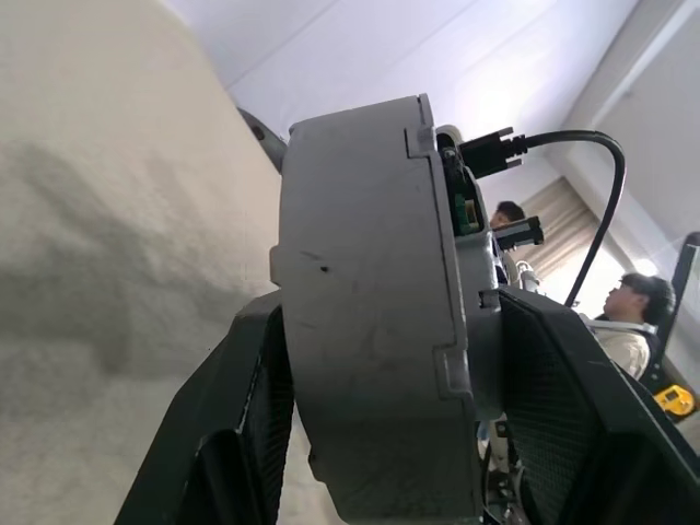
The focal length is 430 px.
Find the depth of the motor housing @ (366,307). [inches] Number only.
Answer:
2.9
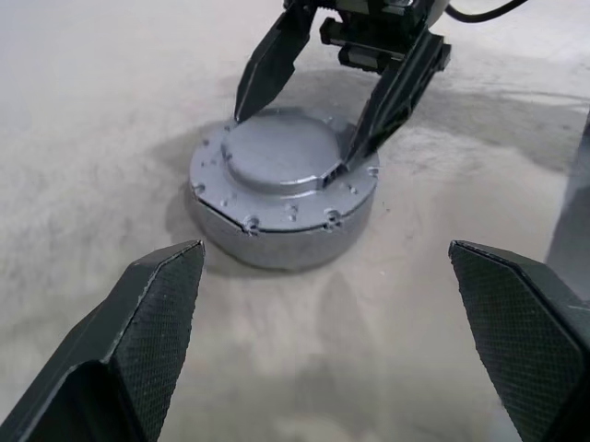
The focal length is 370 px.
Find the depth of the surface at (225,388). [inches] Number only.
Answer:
5.6
